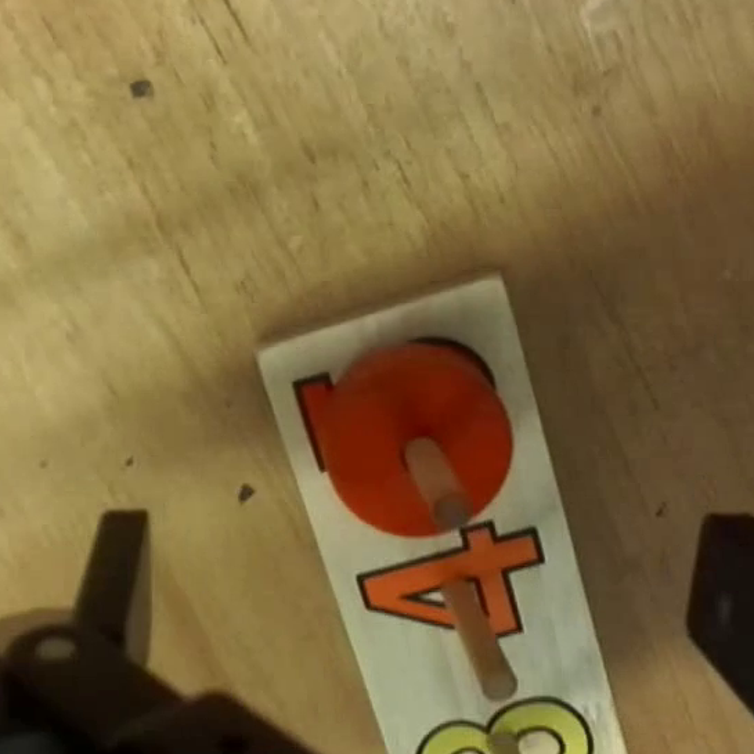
From the image, the width of the wooden board at (435, 711) is estimated at 5.5 cm.
The overall length of the wooden board at (435, 711) works out to 10.4 cm.
Measured in 3D, the distance from the wooden board at (435, 711) to the orange round block at (411, 393) is 8.2 cm.
